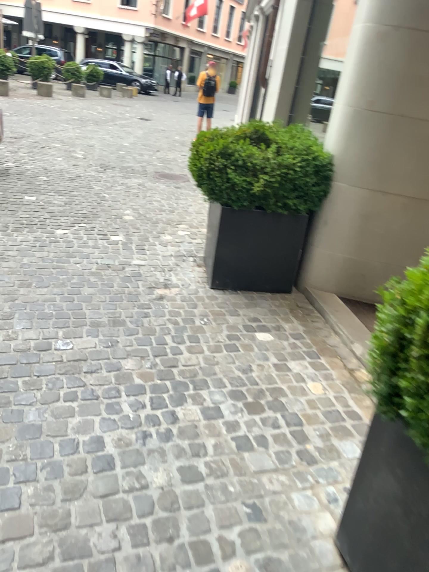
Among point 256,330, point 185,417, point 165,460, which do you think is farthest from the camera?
point 256,330

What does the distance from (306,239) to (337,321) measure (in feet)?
2.19

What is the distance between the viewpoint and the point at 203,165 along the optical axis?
3.10 metres

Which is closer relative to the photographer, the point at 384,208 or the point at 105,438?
the point at 105,438

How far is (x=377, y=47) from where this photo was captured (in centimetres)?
284

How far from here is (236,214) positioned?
3211mm

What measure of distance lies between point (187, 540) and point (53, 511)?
17.2 inches

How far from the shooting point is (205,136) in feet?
10.5

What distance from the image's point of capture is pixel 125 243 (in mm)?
3936

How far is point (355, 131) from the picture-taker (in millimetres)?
3010

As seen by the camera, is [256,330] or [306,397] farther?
[256,330]

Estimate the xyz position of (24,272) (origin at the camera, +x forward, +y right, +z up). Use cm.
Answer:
(319, -127, 5)

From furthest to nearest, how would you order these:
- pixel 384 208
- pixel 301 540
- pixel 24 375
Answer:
1. pixel 384 208
2. pixel 24 375
3. pixel 301 540

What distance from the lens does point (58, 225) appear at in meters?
4.16

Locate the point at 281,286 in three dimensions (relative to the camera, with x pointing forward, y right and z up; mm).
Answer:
(3400, 488, -45)

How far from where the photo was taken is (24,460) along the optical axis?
1.70m

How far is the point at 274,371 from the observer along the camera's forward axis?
96.9 inches

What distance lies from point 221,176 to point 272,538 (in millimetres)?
2133

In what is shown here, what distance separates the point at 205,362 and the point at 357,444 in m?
0.85

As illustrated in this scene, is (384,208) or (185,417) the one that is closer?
(185,417)

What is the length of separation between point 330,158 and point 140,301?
1553 millimetres

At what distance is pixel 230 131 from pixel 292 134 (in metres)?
0.42

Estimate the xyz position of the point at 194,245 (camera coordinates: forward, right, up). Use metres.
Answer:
(4.10, -0.17, 0.29)
